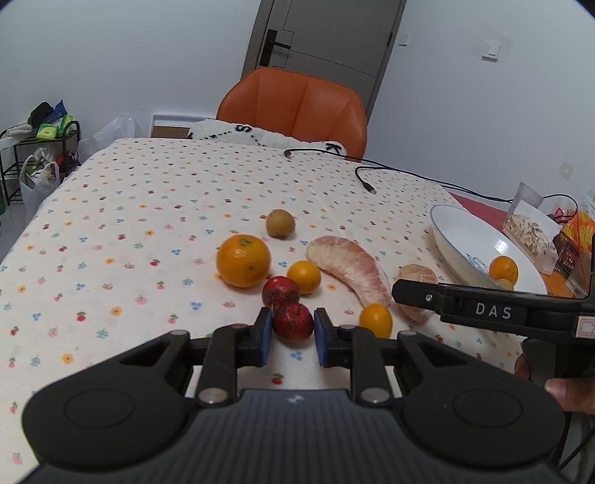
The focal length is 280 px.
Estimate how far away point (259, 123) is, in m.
0.83
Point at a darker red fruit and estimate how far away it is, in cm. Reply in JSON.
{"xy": [292, 319], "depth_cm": 15.0}
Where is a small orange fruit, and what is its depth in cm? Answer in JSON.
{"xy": [242, 257], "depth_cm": 18.2}
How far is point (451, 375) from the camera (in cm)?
6.1
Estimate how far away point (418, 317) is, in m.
0.21
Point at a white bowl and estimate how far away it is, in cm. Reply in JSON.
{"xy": [468, 242], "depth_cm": 35.9}
